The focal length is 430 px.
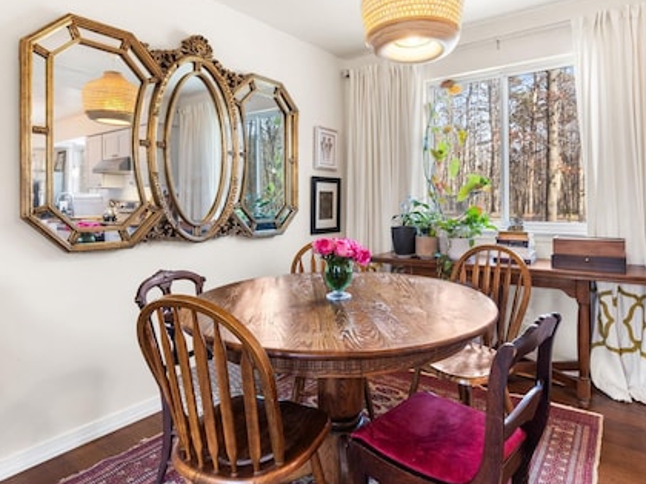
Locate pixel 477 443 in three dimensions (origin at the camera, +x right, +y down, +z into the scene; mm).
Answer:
(458, 585, 1270)

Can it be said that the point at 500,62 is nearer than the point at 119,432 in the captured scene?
No

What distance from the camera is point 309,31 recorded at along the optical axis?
3233mm

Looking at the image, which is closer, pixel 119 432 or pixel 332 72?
pixel 119 432

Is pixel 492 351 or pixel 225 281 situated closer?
pixel 492 351

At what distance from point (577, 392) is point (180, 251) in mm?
2468

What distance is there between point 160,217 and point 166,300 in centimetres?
141

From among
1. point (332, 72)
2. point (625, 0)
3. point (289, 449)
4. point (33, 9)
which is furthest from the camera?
point (332, 72)

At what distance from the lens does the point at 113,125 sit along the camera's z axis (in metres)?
2.32

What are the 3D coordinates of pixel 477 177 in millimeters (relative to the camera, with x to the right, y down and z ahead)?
(1071, -449, 2845)

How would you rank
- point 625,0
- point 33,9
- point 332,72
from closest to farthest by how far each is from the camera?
point 33,9 < point 625,0 < point 332,72

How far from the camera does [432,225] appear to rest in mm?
3022

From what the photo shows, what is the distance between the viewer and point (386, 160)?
3.46 metres

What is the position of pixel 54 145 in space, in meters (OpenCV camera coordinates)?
(-1.25, -0.47, 2.12)

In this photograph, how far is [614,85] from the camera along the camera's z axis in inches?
94.9

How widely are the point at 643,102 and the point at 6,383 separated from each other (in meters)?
3.59

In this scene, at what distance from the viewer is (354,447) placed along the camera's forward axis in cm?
133

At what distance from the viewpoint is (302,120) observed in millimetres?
3449

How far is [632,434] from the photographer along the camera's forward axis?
210 centimetres

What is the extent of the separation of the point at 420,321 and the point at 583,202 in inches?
78.1

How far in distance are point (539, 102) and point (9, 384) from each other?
341cm

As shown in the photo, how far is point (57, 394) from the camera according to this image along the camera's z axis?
7.40ft

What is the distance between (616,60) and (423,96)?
1.33 metres
